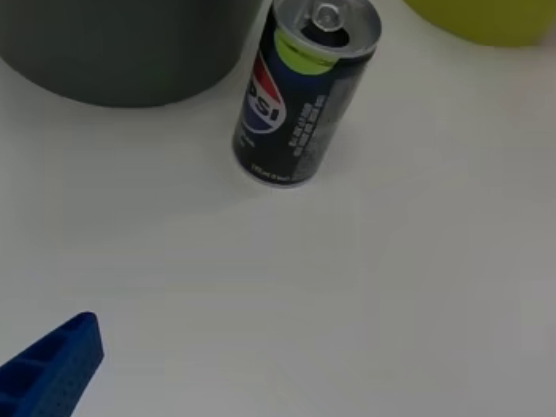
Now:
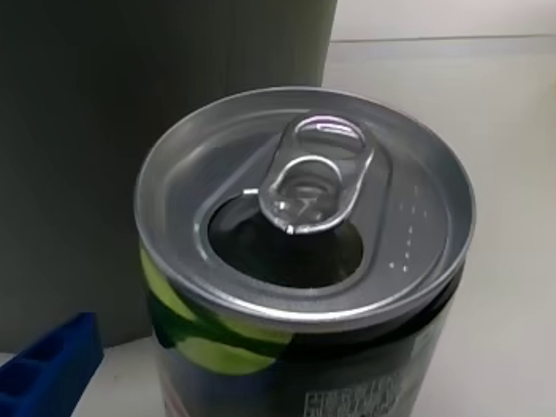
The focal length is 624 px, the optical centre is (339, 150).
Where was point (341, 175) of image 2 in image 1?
[337, 11]
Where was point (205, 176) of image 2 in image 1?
[292, 12]
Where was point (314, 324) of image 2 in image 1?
[343, 56]
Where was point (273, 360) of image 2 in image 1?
[330, 68]
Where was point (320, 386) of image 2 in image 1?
[339, 77]
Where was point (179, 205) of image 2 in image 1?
[289, 22]
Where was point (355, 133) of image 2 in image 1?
out of view
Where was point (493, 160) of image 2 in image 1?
hidden
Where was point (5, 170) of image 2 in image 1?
[169, 9]
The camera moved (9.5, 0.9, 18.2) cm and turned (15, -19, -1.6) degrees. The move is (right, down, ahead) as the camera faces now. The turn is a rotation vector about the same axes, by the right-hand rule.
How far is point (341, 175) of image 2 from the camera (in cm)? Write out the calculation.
Same point in image 1: (337, 11)
Lens distortion: small
Corrected for the turn = (337, 11) rotated by (-15, 19, 1.6) degrees = (552, 178)
Disparity in x = 552 - 341 = 211 px
Pixels from centre = 552 - 339 = 213 px
Depth = (focal length × move right - pixels from centre × move ahead) / disparity = (624 × 9.5 - 213 × 18.2) / 211 = (5928 - 3876.6) / 211 = 2051.4 / 211 = 9.7 cm
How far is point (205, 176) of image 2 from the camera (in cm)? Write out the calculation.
Same point in image 1: (292, 12)
Lens distortion: small
Corrected for the turn = (292, 12) rotated by (-15, 19, 1.6) degrees = (504, 179)
Disparity in x = 504 - 205 = 299 px
Pixels from centre = 504 - 339 = 165 px
Depth = (focal length × move right - pixels from centre × move ahead) / disparity = (624 × 9.5 - 165 × 18.2) / 299 = (5928 - 3003) / 299 = 2925 / 299 = 9.8 cm
